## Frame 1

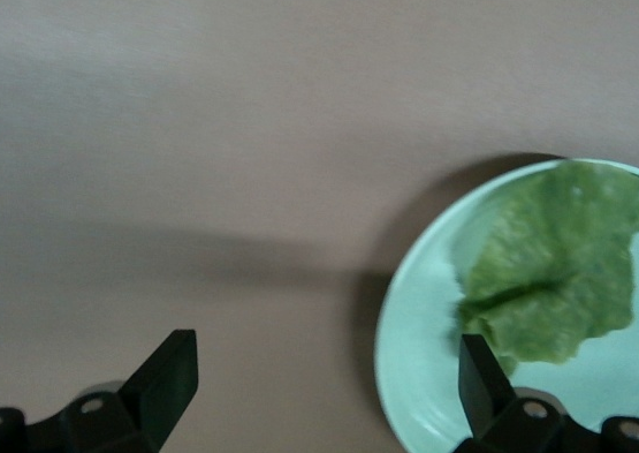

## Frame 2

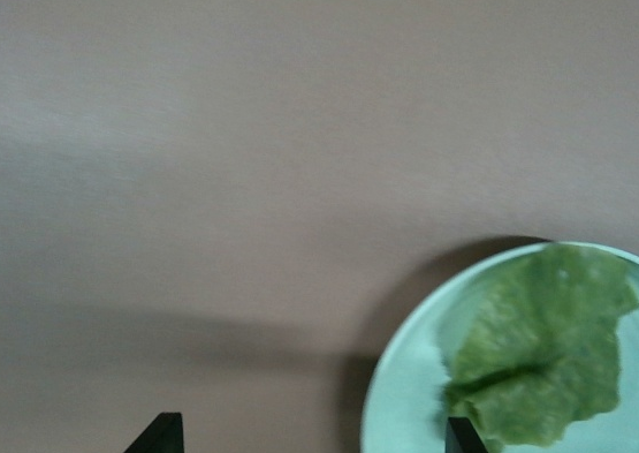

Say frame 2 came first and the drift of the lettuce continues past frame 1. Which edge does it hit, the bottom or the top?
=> the top
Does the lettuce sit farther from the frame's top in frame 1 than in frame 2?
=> no
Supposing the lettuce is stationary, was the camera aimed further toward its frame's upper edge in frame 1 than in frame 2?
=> no
